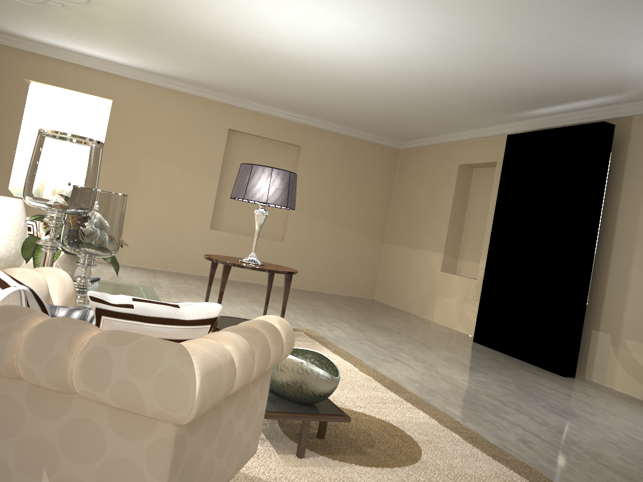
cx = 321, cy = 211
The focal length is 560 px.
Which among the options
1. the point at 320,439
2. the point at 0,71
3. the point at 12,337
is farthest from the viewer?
the point at 0,71

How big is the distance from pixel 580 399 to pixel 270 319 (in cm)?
316

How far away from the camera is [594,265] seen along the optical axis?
15.7 ft

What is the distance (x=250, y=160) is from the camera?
24.7ft

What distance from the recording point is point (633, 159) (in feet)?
15.2

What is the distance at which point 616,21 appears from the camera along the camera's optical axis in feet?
10.9

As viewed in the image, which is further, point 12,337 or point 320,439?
point 320,439

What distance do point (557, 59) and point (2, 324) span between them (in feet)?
13.3

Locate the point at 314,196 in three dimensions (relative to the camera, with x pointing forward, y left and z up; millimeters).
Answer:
(7731, 100, 201)

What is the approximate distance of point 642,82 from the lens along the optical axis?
13.9 feet

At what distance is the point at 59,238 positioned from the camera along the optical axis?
2718 millimetres

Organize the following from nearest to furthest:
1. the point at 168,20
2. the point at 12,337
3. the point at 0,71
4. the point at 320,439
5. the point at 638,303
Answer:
the point at 12,337
the point at 320,439
the point at 638,303
the point at 168,20
the point at 0,71

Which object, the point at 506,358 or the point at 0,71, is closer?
the point at 506,358

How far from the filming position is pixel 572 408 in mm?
3498

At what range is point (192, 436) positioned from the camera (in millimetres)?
1058

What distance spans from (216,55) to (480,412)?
4.13 meters

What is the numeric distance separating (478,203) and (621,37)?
336cm

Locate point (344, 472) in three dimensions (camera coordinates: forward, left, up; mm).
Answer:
(1884, -78, -887)

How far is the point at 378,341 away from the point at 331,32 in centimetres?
255

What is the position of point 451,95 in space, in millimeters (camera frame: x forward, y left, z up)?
(5442, -1269, 1137)

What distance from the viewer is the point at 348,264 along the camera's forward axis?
7970mm

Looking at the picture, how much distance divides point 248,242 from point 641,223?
461 cm

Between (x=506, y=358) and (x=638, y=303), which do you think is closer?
(x=638, y=303)
